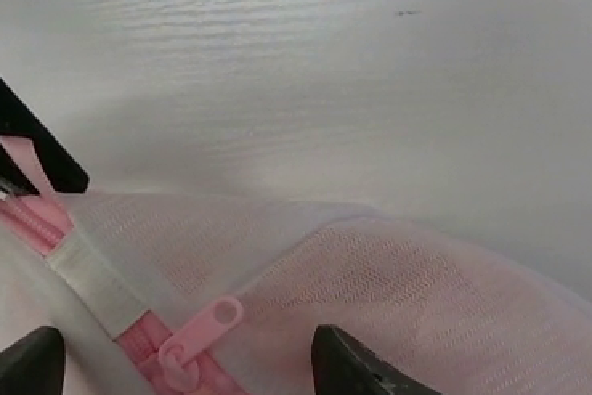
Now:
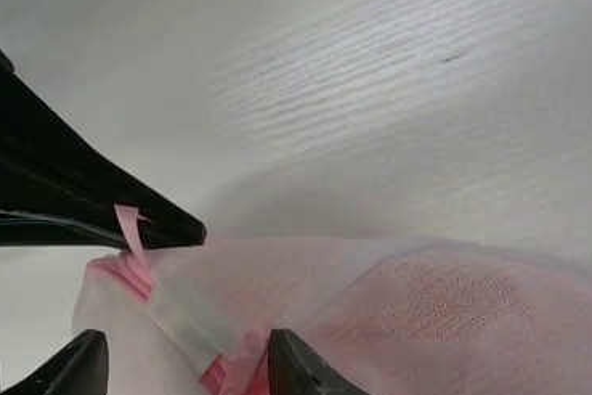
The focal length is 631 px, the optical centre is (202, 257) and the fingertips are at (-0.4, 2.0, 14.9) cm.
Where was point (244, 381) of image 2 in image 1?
[197, 348]
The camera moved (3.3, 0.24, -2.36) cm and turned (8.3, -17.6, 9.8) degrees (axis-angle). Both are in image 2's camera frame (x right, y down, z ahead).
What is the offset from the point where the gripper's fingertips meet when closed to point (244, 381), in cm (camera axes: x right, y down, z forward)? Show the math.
In image 1: (197, 348)
Lens distortion: small
Corrected for the turn = (197, 348) rotated by (-8.3, 17.6, -9.8) degrees = (425, 433)
Shift in x = 425 - 244 = 181 px
Pixels from centre = 425 - 202 = 223 px
Depth = (focal length * move right - pixels from centre * move ahead) / shift = (631 * 3.3 - 223 * (-2.36)) / 181 = (2082.3 - (-526.28)) / 181 = 2608.58 / 181 = 14.4 cm
Right of the camera = (x - centre x) * depth / focal length = (244 - 202) * 14.4 / 631 = 1.0 cm
Down from the camera = (y - centre y) * depth / focal length = (381 - 257) * 14.4 / 631 = 2.8 cm
From the fingertips = (right, down, depth) - fingertips = (1.0, 2.8, 14.4) - (-0.4, 2.0, 14.9) = (1.4, 0.8, -0.5) cm
Between the fingers? yes
